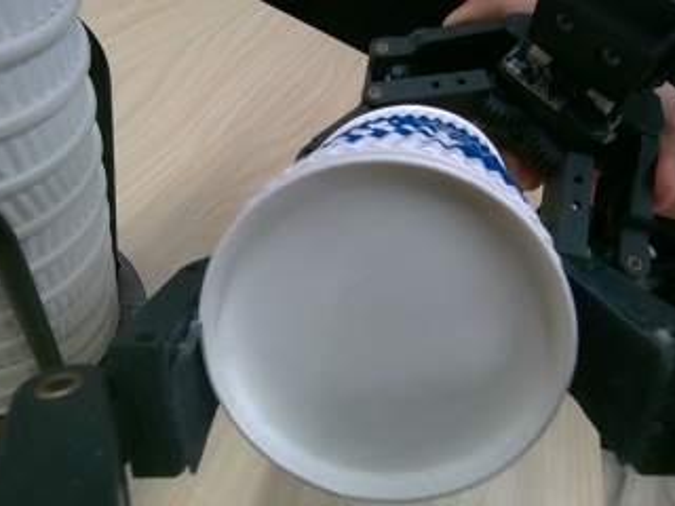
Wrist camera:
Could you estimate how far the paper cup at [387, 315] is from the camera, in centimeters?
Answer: 7.7 cm
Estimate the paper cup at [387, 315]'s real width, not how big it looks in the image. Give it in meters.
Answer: 0.060 m
